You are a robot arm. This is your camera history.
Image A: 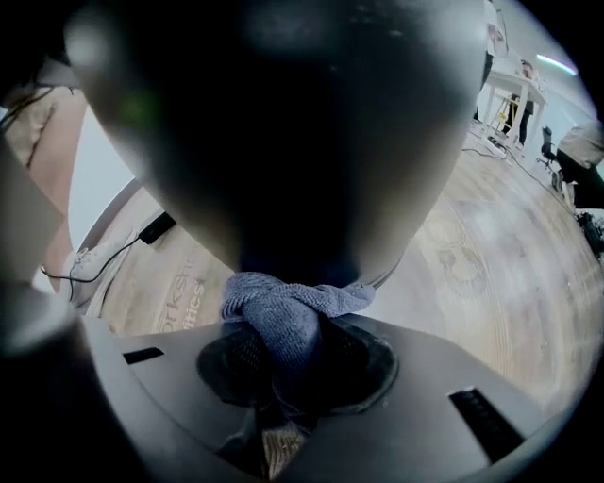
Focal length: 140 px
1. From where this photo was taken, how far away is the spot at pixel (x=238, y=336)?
62 mm
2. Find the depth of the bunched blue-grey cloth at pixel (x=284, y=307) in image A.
78 mm
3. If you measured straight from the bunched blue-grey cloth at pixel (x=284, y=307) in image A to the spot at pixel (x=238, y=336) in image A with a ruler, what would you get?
29 mm
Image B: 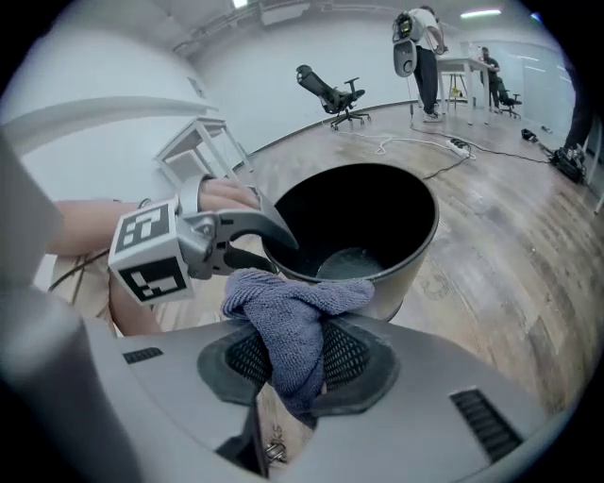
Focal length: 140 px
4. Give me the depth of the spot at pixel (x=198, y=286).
578 mm
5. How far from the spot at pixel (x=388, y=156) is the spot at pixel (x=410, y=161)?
147 mm
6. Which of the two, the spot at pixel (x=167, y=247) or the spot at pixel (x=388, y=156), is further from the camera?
the spot at pixel (x=388, y=156)
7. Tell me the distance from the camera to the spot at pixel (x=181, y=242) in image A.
199 mm
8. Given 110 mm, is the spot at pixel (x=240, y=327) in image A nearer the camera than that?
yes
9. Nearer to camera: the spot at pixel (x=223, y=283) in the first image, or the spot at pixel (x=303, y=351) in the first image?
the spot at pixel (x=303, y=351) in the first image
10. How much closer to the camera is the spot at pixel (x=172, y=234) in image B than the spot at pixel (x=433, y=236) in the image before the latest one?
32 mm
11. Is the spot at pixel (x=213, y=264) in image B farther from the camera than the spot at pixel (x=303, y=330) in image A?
yes
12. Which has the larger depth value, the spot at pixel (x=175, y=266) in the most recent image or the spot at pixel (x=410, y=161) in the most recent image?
the spot at pixel (x=410, y=161) in the most recent image
